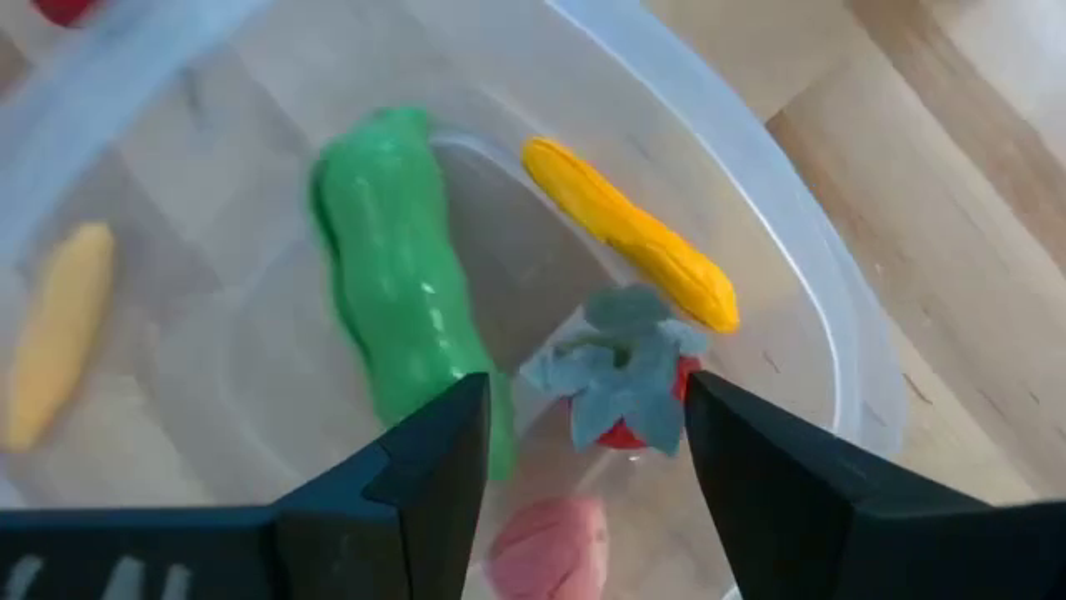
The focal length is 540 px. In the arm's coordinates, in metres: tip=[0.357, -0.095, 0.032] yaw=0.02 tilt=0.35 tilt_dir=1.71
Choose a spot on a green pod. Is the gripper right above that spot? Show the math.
Green pod: at (378, 202)
Spot straight below the gripper: (590, 385)
Error right in the image ~ -0.045 m
Error up in the image ~ 0.040 m
Image right, in the arm's axes = (cos(yaw), sin(yaw)) = (cos(0.02), sin(0.02)) = (1.000, 0.020)
Image up, in the arm's axes = (-sin(yaw), cos(yaw)) = (-0.020, 1.000)
Move = error right * image right + error up * image up = -0.045 * (1.000, 0.020) + 0.040 * (-0.020, 1.000) = (-0.046, 0.039) m
Target = tip + move = (0.357, -0.095) + (-0.046, 0.039) = (0.311, -0.056) m
Length of the move = sqrt((-0.046)**2 + 0.039**2) = 0.060 m
Lined up (within 0.02 m)? 0.060 >= 0.02, so no
